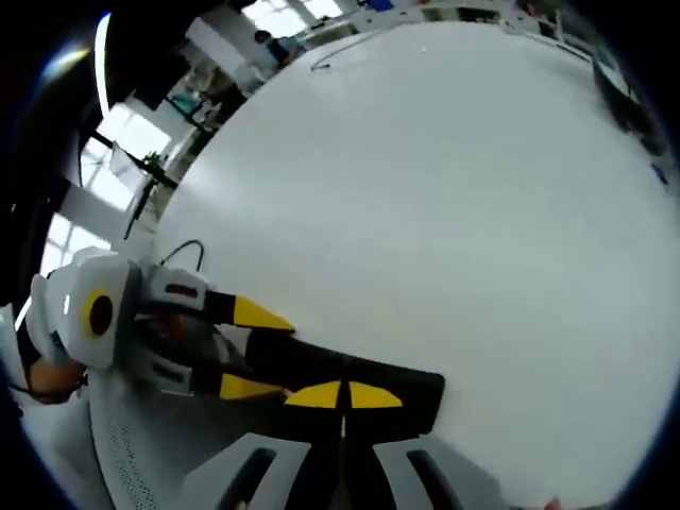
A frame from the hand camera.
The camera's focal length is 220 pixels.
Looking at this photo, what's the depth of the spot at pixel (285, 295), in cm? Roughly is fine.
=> 19 centimeters
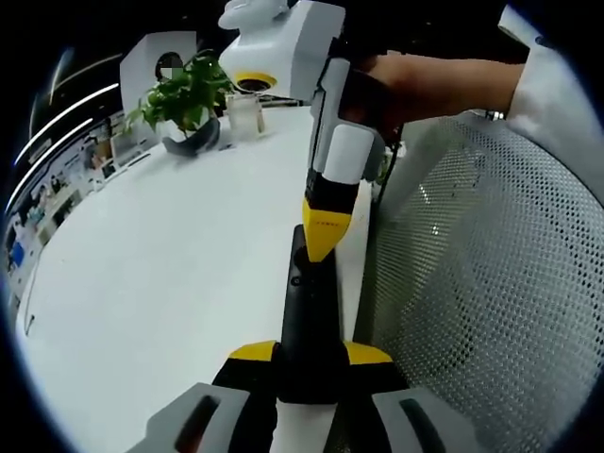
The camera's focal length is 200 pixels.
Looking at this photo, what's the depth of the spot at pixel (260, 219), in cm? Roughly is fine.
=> 23 centimeters
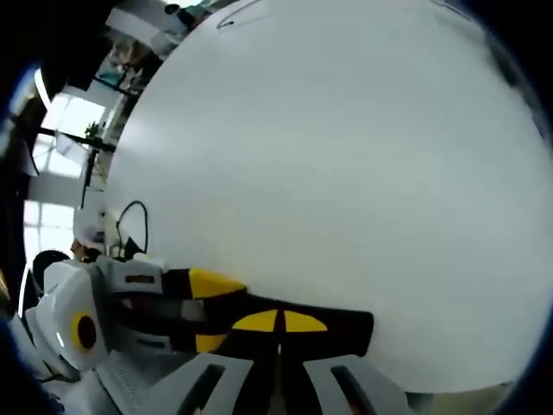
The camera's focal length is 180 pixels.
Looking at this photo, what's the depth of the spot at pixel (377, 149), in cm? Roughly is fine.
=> 12 centimeters
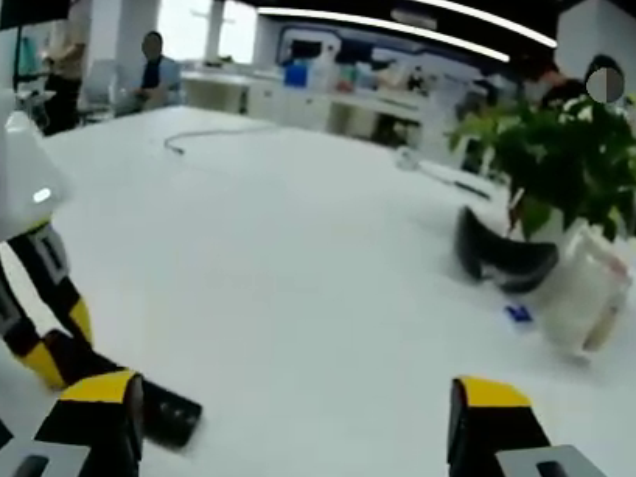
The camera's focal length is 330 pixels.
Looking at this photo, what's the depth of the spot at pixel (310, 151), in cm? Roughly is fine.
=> 88 centimeters
